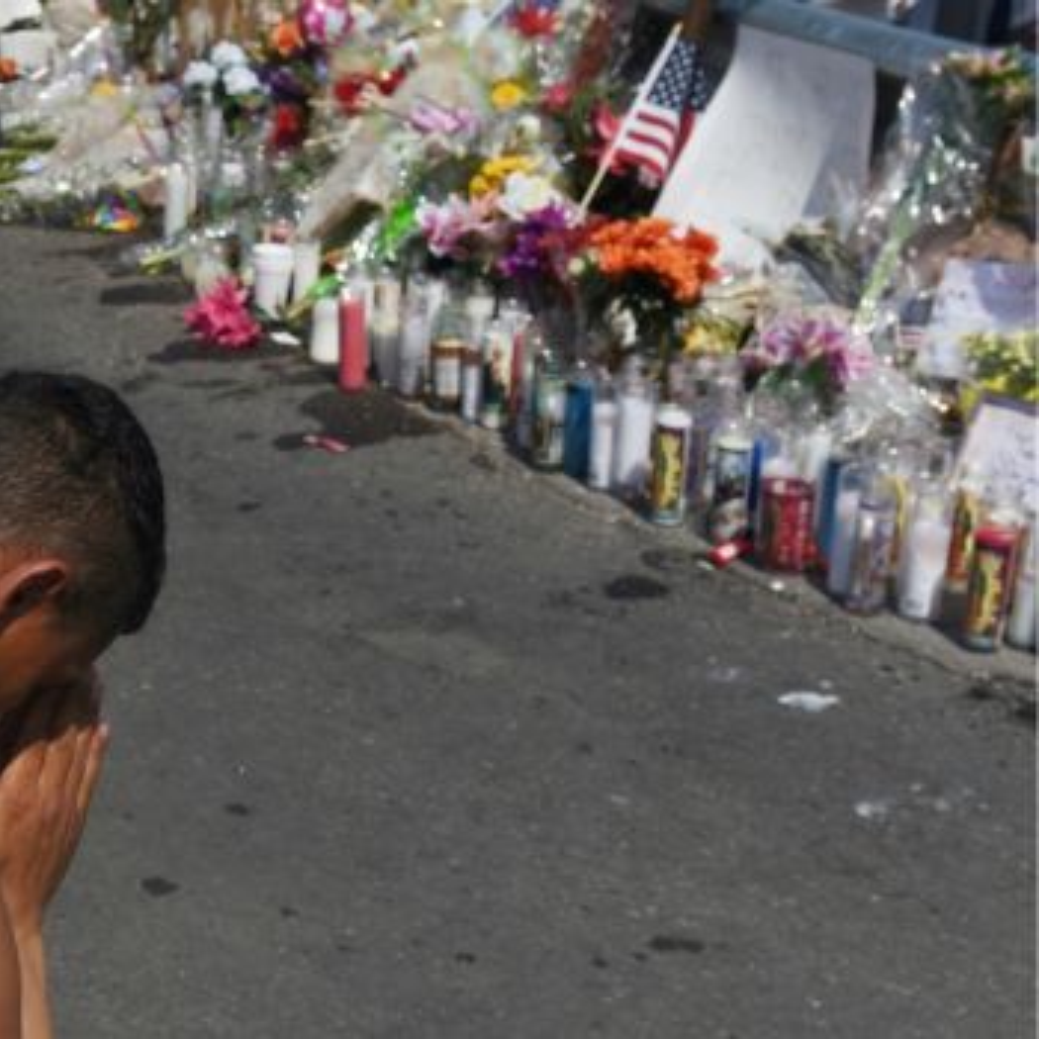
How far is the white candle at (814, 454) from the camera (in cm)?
665.6
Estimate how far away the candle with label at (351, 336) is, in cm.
791.4
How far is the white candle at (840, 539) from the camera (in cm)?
628.5
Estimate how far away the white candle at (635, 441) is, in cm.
695.3
